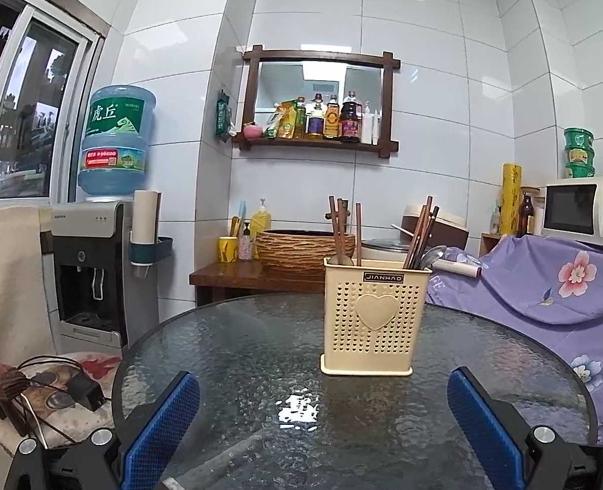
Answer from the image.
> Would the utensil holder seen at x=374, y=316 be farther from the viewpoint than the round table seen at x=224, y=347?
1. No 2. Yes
1
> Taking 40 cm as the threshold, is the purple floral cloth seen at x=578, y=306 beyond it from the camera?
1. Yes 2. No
1
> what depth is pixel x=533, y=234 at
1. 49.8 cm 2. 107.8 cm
2
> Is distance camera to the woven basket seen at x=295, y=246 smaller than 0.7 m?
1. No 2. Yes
1
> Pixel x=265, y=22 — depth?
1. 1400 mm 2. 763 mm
1
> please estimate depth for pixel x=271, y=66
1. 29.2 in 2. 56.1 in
2
